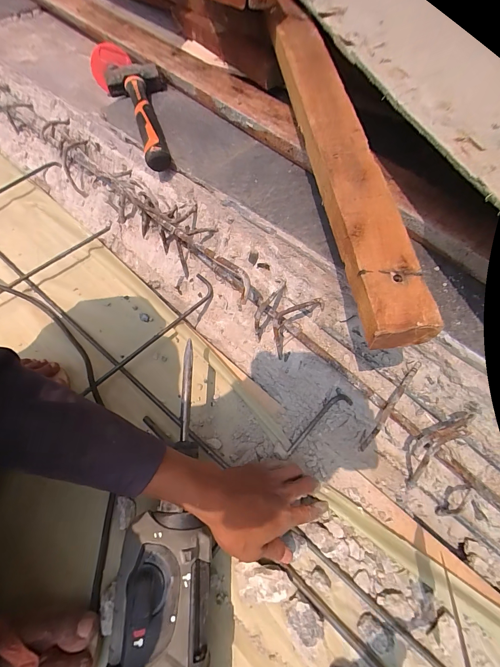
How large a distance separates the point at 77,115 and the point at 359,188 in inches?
23.94

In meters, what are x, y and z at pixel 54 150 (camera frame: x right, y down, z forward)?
(-0.431, -0.405, 0.659)

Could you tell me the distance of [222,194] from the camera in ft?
1.487

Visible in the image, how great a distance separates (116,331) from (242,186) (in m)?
0.313

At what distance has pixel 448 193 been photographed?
34.6cm

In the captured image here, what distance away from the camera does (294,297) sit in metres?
0.433

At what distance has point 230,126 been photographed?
531 millimetres

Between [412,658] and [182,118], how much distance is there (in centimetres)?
82.5

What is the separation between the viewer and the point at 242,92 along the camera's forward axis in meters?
0.496

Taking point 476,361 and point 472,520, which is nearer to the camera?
point 476,361

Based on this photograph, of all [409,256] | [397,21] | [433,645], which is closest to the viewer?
[409,256]

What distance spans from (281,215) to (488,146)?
0.238 metres

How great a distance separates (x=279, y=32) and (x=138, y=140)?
0.884ft

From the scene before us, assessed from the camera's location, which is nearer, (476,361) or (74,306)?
(476,361)

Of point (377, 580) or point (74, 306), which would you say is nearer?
point (377, 580)

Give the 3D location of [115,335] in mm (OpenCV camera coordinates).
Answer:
(-223, 2, 505)

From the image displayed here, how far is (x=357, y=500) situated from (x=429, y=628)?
0.415 feet

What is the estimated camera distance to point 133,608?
0.876 ft

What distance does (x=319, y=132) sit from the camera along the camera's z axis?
0.318m

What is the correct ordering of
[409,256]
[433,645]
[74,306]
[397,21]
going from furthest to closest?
1. [74,306]
2. [397,21]
3. [433,645]
4. [409,256]

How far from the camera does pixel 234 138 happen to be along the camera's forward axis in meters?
0.522

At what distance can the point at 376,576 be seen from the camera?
34.3 cm

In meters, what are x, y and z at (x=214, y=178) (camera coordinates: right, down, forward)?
(-0.055, -0.245, 0.466)
